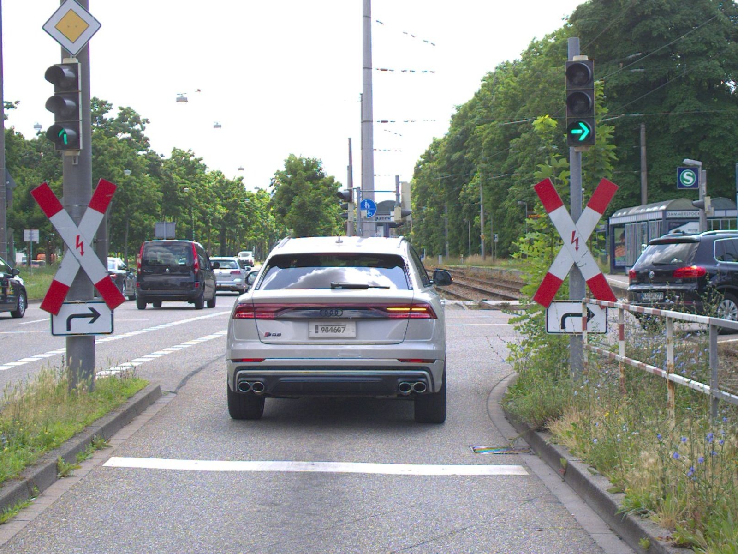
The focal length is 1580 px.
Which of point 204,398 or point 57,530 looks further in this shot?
point 204,398

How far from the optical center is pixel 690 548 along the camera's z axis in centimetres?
756

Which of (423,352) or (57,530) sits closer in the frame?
(57,530)

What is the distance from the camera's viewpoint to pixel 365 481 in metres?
10.9

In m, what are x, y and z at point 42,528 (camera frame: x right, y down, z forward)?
(-1.82, 1.39, 8.82)

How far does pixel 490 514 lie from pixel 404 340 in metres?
3.85

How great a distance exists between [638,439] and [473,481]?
1.96m

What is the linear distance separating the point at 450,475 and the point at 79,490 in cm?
269

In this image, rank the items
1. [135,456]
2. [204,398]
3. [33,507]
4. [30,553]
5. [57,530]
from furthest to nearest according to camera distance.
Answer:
[204,398] → [135,456] → [33,507] → [57,530] → [30,553]

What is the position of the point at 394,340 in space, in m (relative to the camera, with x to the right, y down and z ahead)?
(0.21, 0.53, 13.39)

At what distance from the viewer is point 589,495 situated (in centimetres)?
1045

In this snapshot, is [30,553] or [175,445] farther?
[175,445]

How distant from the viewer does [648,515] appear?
28.3 feet

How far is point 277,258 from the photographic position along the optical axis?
13.9 metres

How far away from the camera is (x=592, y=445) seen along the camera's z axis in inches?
449

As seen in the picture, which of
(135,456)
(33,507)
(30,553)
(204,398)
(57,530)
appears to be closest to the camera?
(30,553)

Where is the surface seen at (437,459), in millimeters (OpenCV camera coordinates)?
(530, 1402, 12233)

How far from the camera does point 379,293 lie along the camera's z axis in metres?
13.5

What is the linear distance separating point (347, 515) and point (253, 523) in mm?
649

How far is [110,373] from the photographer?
19.5m

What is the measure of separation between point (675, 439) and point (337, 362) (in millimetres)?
4745

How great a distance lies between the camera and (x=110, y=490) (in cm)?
1026

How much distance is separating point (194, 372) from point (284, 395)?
6.50 meters
